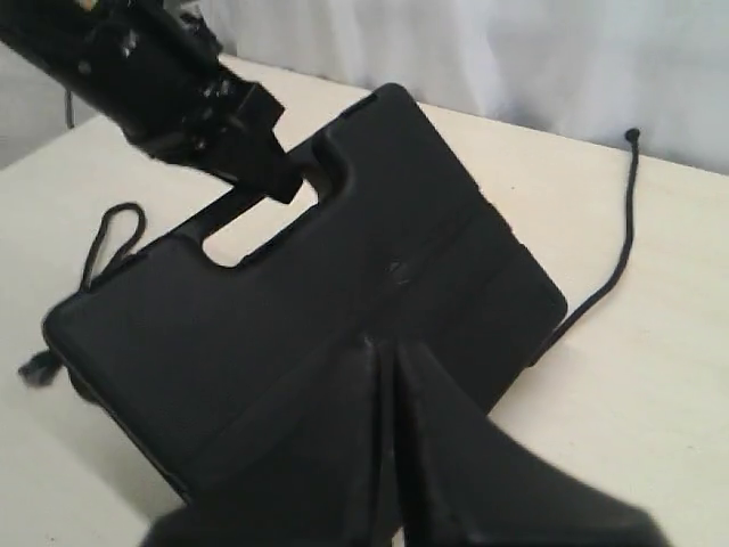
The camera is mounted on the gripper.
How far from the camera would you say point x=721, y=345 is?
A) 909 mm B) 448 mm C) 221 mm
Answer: B
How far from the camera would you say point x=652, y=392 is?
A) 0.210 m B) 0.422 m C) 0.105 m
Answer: B
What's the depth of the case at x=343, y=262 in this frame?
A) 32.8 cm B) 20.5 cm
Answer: A
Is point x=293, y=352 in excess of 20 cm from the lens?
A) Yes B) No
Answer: A
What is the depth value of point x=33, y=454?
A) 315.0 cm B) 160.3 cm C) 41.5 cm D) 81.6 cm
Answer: C
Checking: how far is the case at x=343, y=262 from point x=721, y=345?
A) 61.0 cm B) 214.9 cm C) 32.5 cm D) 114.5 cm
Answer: C
